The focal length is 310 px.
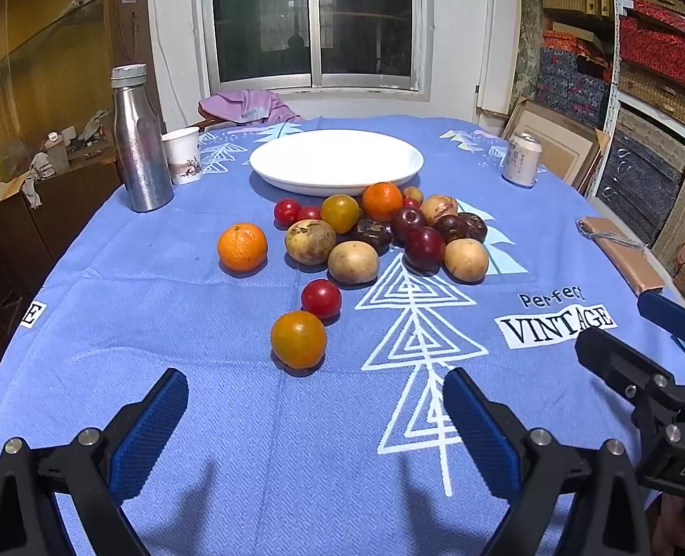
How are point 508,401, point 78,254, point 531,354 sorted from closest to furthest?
point 508,401, point 531,354, point 78,254

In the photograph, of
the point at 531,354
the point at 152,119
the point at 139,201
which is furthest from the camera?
the point at 139,201

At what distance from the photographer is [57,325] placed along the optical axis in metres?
0.203

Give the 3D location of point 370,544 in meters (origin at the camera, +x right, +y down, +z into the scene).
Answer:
(0.018, 0.136, 0.116)

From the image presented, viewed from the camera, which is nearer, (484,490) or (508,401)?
(484,490)

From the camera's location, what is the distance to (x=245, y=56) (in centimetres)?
126.2

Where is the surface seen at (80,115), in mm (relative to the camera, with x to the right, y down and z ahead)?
(-1288, -842, 978)

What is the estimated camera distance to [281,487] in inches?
5.52

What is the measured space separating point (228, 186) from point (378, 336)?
328 millimetres

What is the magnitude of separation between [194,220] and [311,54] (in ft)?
4.644

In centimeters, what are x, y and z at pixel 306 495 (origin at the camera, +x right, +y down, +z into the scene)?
(-1.7, 11.8, 13.8)

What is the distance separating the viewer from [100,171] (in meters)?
0.848

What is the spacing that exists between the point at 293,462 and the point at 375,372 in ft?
0.262

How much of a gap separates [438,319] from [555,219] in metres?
0.312

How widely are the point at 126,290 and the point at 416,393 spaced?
273 mm

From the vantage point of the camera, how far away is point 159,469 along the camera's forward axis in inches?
5.33

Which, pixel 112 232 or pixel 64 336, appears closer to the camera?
pixel 64 336

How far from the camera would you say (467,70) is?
1.295m

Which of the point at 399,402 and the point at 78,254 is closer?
the point at 399,402

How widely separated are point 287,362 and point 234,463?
7.3 centimetres

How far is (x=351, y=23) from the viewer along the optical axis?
1.201 metres

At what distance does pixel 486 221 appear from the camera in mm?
365

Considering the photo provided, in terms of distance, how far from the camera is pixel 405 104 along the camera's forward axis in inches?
56.04
